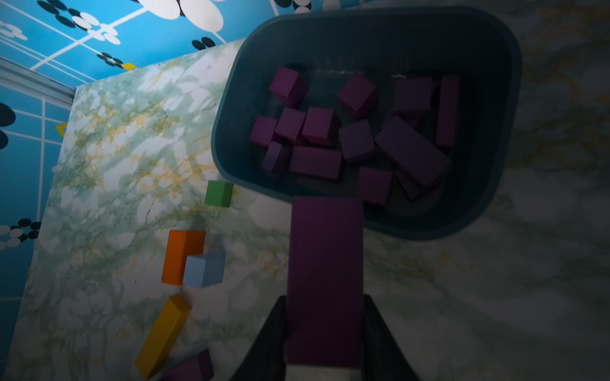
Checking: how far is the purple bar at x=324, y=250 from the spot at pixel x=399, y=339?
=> 16cm.
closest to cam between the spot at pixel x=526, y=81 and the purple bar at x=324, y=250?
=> The purple bar at x=324, y=250.
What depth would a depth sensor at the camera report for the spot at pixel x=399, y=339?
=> 19cm.
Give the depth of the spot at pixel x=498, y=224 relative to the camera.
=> 18cm.
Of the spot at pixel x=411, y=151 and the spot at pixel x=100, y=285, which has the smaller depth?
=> The spot at pixel x=411, y=151.
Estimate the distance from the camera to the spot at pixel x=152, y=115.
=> 36cm.
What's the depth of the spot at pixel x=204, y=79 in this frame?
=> 33cm.
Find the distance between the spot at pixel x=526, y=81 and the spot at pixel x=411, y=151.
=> 13cm.
